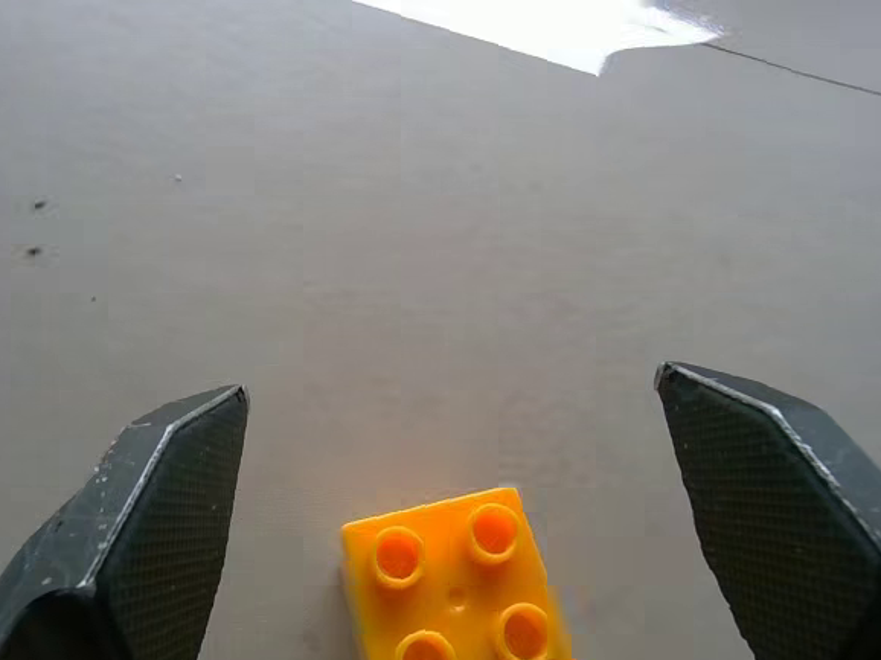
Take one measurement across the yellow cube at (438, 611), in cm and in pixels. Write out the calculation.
Real size ~ 3.4 cm
Opposite edges: (357, 632), (546, 585)
Size in pixels = sqrt((546 - 357)**2 + (632 - 585)**2) = 195 px
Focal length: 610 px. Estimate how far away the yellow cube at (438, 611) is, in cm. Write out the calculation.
Distance = focal length * real size / size in pixels = 610 * 3.4 / 195 = 10.6 cm
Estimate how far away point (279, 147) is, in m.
0.197
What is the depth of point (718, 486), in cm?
8.3
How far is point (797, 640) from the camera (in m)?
0.067
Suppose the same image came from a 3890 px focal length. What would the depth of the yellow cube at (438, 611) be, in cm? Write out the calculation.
Distance = focal length * real size / size in pixels = 3890 * 3.4 / 195 = 67.8 cm
